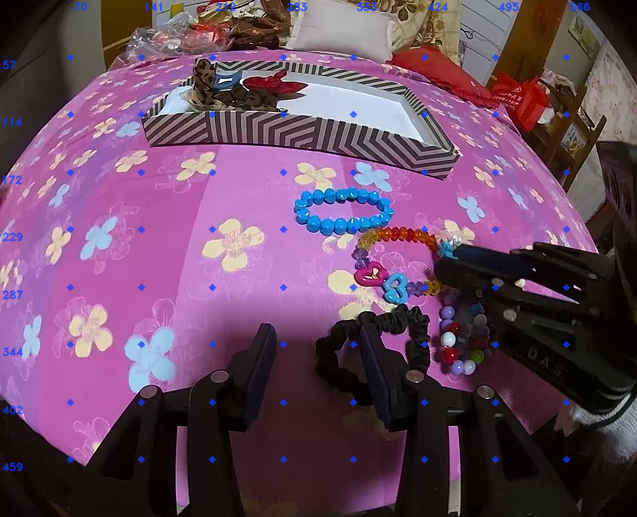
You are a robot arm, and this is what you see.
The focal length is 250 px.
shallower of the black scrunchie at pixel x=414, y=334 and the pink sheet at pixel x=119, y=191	black scrunchie
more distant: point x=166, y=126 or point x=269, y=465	point x=166, y=126
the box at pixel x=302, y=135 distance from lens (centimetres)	19.6
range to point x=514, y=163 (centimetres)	34.2
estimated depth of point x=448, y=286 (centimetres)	15.5
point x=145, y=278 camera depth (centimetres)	12.7
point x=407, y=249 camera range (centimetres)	17.1
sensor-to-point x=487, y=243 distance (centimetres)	19.4
